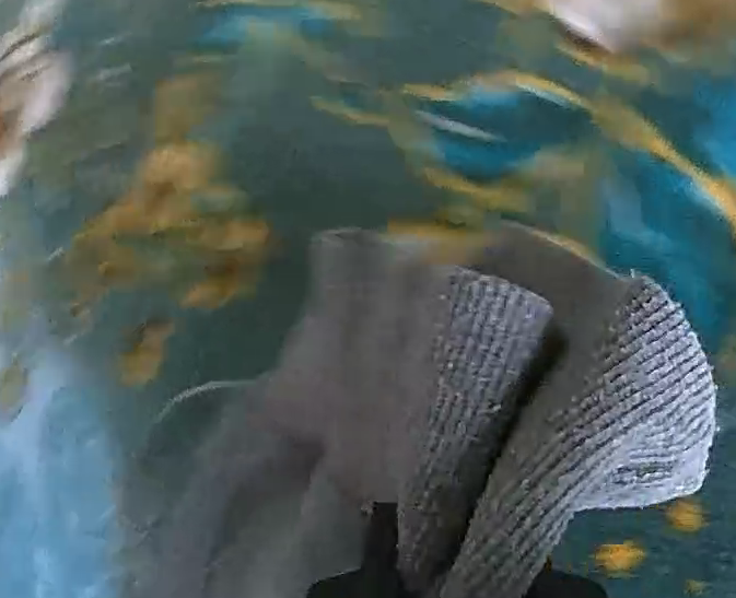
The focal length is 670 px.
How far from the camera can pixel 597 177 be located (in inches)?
6.81

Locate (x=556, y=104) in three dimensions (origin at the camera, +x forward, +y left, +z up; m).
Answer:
(0.183, -0.053, 0.057)

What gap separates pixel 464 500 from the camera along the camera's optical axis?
10.3cm

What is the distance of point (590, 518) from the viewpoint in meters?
0.16

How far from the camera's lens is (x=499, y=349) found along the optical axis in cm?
10.7

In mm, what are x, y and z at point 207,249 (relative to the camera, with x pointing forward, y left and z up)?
(249, 61, 19)

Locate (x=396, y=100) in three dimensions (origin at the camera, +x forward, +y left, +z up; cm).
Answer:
(21.3, -0.8, 6.5)

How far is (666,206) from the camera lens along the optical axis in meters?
0.16

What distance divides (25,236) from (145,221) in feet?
0.38

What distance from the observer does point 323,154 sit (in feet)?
0.74

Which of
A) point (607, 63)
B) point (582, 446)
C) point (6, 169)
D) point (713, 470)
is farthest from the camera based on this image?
point (6, 169)

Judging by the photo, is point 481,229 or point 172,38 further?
point 172,38

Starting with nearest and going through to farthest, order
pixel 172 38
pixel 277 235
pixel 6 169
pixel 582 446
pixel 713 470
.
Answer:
pixel 582 446 < pixel 713 470 < pixel 277 235 < pixel 172 38 < pixel 6 169

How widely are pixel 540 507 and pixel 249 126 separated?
0.20m

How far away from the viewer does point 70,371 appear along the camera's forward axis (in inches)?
11.52

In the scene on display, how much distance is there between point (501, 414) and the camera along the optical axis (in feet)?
0.35

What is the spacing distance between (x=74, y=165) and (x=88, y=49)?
0.07 m

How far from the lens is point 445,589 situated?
3.78 inches

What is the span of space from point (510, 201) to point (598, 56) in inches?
2.00

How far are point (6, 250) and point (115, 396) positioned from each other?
0.15 meters

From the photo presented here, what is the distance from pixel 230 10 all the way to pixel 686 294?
0.22 metres

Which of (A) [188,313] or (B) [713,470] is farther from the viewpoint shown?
(A) [188,313]

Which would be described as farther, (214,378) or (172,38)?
(172,38)
